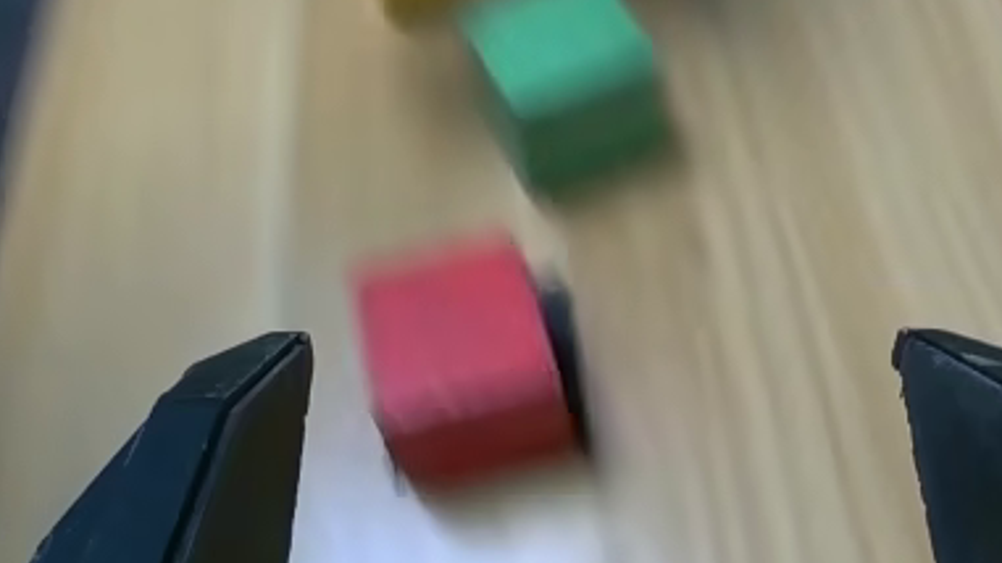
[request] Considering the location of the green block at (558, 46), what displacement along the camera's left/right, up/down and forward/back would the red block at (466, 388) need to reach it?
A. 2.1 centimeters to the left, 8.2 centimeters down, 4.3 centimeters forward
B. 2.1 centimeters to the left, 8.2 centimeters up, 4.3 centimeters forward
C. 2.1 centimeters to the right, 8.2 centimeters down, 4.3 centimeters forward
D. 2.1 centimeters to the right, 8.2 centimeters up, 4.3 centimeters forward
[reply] D. 2.1 centimeters to the right, 8.2 centimeters up, 4.3 centimeters forward
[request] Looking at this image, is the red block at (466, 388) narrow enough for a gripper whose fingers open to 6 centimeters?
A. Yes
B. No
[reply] A. Yes
